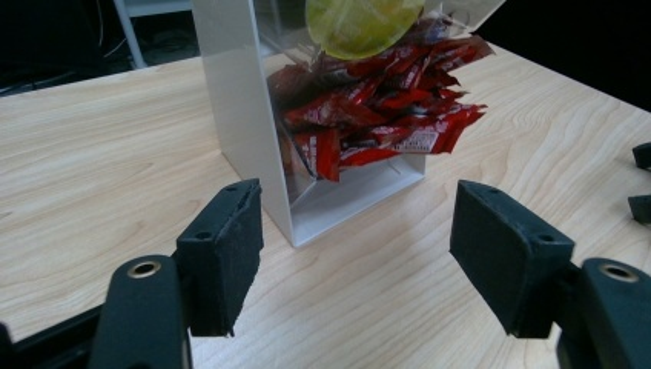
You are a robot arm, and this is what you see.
How far off is the yellow lid at pixel [361, 23] from whoever took this picture? [centimetres] Use a full sentence.
=> The picture puts the yellow lid at pixel [361, 23] at a depth of 14.1 cm.
From the red packets at pixel [384, 116], how far is the yellow lid at pixel [361, 23]? [centimetres] Use a full sentence.
=> The distance separating the red packets at pixel [384, 116] and the yellow lid at pixel [361, 23] is roughly 5.8 cm.
depth of pixel [532, 268]
[centimetres] Use a full sentence.
=> The estimated depth of pixel [532, 268] from the camera is 6.8 cm.
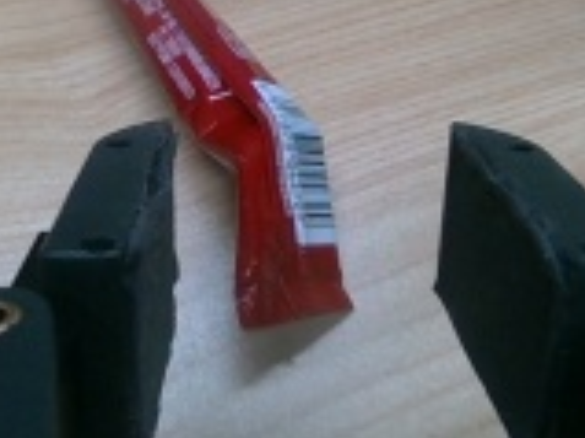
How far off is the red sachet at pixel [196, 64] from whoever took this picture? [centimetres] Use a full sentence.
=> The picture puts the red sachet at pixel [196, 64] at a depth of 16.0 cm.
From pixel [399, 167], how far is the red sachet at pixel [196, 64]? [centimetres] Use a full sentence.
=> The distance separating pixel [399, 167] and the red sachet at pixel [196, 64] is roughly 4.6 cm.
depth of pixel [42, 314]
[centimetres] Use a full sentence.
=> The estimated depth of pixel [42, 314] from the camera is 6.8 cm.
